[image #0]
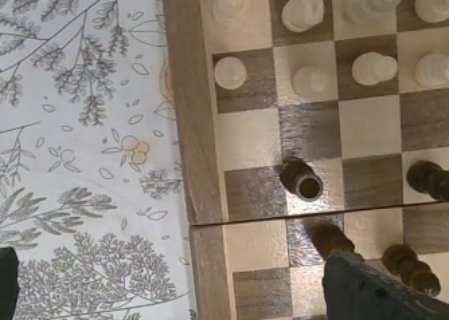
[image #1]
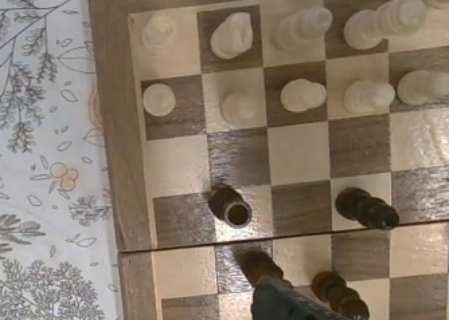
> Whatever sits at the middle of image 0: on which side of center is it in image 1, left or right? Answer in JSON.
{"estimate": "left"}
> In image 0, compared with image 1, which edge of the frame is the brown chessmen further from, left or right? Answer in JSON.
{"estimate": "left"}
